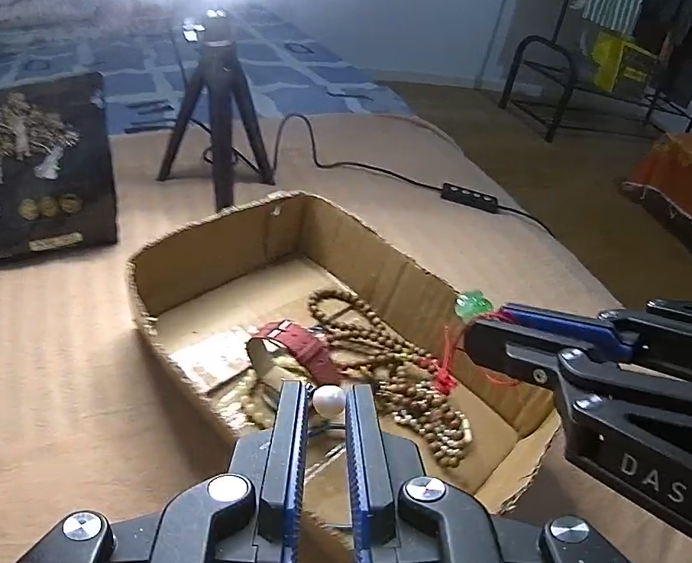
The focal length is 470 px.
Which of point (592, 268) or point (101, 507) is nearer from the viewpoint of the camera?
point (101, 507)

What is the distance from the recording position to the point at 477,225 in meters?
0.51

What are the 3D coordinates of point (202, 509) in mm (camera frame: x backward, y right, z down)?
(-72, -24, 39)

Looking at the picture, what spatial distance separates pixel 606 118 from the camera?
227.3 centimetres

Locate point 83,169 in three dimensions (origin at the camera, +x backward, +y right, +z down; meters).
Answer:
(-0.329, -0.209, -0.090)

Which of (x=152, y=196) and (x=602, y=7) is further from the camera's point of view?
(x=602, y=7)

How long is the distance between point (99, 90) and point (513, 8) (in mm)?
2168

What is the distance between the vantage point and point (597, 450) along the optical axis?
0.341ft

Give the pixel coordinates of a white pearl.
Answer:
(327,404)

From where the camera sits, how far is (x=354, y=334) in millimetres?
338

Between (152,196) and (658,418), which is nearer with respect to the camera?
(658,418)

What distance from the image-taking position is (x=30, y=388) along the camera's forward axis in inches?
10.21

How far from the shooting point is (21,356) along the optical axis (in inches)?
10.81

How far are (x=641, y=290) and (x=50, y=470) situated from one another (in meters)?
1.33

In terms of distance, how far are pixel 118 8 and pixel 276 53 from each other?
0.40 meters

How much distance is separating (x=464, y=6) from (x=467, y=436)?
6.706 ft

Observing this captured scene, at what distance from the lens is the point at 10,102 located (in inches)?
10.80

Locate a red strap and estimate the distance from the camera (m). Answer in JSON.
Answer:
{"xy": [299, 343], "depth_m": 0.261}

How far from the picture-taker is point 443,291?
1.065 ft
